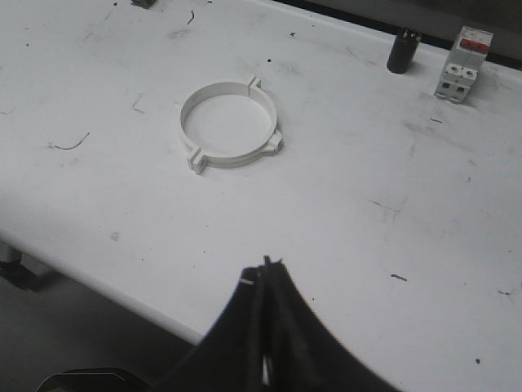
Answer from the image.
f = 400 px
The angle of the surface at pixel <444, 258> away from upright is 90 deg.
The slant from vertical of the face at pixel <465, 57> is 2 deg.
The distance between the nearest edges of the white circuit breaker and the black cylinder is 3.8 centimeters.
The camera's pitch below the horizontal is 60 deg.
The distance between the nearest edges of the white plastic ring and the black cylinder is 17.0 centimeters.
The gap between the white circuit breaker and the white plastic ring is 20.2 centimeters.
